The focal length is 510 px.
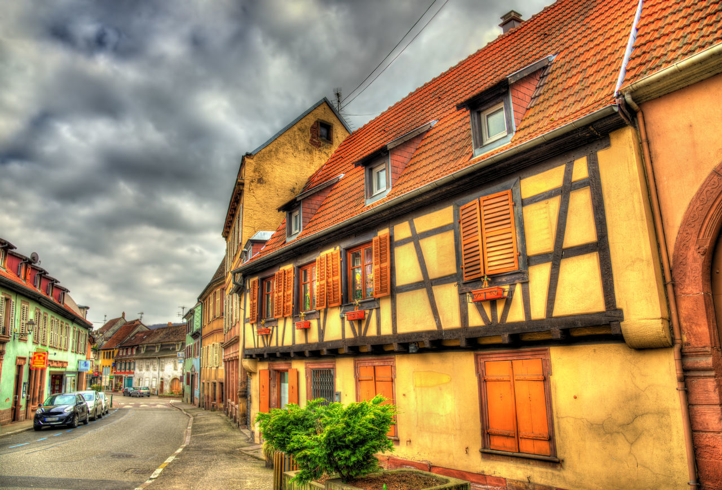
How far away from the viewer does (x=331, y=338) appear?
11.8 m

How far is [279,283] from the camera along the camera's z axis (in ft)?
46.8

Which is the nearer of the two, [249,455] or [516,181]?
[516,181]

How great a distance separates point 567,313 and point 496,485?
10.0ft

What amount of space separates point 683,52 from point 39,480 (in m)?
13.4

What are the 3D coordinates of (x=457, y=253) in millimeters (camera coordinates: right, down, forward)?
(1684, 147, 8906)

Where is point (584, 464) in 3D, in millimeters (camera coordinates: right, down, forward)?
(3055, 3005, 7008)

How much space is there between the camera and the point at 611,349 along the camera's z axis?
693cm

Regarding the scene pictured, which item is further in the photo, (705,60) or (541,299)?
(541,299)

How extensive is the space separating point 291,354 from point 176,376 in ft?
184

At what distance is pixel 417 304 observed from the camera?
959cm

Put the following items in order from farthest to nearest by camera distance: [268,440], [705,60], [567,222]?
[268,440] > [567,222] > [705,60]

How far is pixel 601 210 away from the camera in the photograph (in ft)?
23.1

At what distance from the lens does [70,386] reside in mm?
38594

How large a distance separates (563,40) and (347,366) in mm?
8283

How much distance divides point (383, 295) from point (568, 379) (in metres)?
3.94

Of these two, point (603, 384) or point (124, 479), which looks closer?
point (603, 384)

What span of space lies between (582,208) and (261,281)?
1066 centimetres

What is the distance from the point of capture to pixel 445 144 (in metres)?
10.6

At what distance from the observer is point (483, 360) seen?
8.63 m

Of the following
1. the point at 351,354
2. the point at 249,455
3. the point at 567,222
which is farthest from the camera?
the point at 249,455

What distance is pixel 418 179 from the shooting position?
10.4 metres

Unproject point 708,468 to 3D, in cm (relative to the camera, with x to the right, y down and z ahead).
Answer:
(398, 257, 587)
